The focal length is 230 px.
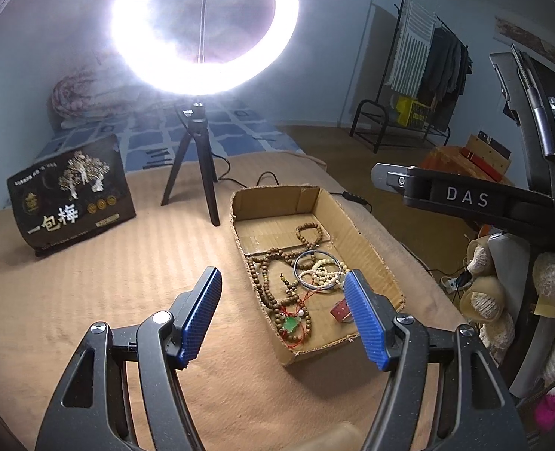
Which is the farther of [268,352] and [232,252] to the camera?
[232,252]

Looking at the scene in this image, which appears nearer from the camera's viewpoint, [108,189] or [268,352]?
[268,352]

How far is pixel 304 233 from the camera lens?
0.391m

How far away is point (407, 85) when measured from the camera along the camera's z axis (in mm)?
1482

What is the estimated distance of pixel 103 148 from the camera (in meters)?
0.273

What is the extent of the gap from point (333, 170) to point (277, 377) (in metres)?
1.242

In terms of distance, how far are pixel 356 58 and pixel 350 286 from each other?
7.215 feet

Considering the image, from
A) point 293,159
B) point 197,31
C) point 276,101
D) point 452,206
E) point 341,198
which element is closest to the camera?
point 452,206

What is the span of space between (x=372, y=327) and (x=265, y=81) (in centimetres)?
178.6

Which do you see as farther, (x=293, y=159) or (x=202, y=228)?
(x=293, y=159)

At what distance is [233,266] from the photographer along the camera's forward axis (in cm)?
32.9

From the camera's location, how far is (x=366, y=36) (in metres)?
1.419

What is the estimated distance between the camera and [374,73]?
1.731 m

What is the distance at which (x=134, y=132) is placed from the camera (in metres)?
0.651

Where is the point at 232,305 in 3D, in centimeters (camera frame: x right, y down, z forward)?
(-5.8, 10.4, 28.1)

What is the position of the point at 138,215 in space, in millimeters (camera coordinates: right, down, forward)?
(-254, -15, 368)

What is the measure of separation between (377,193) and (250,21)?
115.1 cm

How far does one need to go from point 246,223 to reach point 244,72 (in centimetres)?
24.1

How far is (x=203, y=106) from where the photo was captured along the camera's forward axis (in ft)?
1.012

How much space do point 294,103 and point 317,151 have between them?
21.88 inches

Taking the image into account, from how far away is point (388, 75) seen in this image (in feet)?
4.568

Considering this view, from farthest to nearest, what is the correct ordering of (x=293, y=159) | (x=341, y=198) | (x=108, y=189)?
(x=293, y=159) > (x=341, y=198) > (x=108, y=189)

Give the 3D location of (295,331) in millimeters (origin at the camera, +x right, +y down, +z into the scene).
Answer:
(21, 129, 258)
